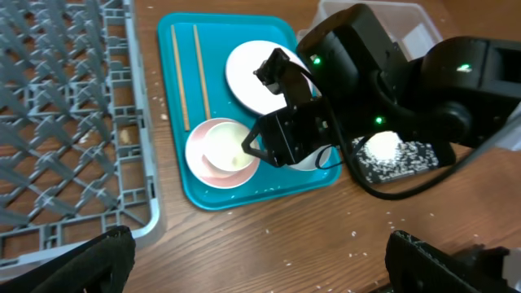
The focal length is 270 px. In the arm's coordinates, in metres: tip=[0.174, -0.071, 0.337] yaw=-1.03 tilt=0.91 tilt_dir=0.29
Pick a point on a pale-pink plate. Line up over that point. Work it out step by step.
Pale-pink plate: pixel (221, 179)
Where the gripper would land: (188, 256)
Offset right in the picture ≈ 0.034 m
Offset up in the picture ≈ 0.110 m
Picture right, in the arm's axes = (cos(yaw), sin(yaw)) = (cos(-1.03), sin(-1.03)) = (0.515, -0.857)
Picture up, in the arm's axes = (-sin(yaw), cos(yaw)) = (0.857, 0.515)
Move = offset right × picture right + offset up × picture up = 0.034 × (0.515, -0.857) + 0.110 × (0.857, 0.515) = (0.112, 0.028) m
New position = tip + move = (0.174, -0.071) + (0.112, 0.028) = (0.286, -0.043) m
Length of the move = √(0.112² + 0.028²) = 0.115 m
Lined up to begin with (within 0.02 m)? 0.115 ≥ 0.02, so no
